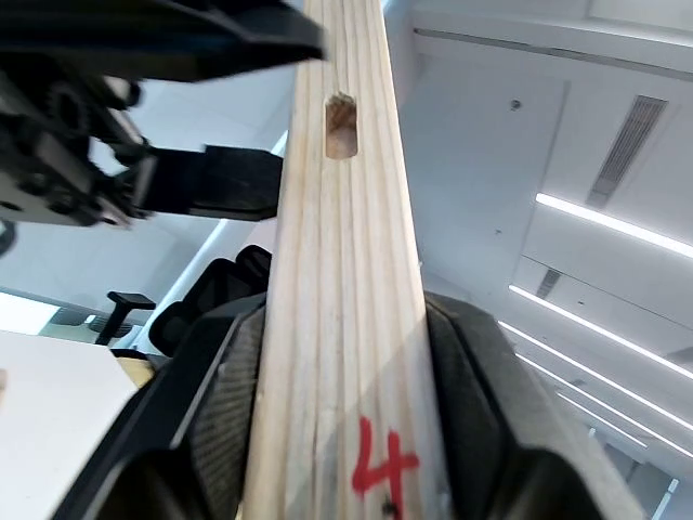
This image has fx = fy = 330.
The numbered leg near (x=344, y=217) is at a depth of 0.098m.
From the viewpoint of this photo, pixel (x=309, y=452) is 0.067m away.
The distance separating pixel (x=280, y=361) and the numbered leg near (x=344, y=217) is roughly 0.046m.
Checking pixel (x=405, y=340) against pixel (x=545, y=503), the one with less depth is pixel (x=545, y=503).
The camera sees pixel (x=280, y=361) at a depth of 0.076m.
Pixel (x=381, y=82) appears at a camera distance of 0.126m.
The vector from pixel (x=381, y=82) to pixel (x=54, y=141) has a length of 0.110m.
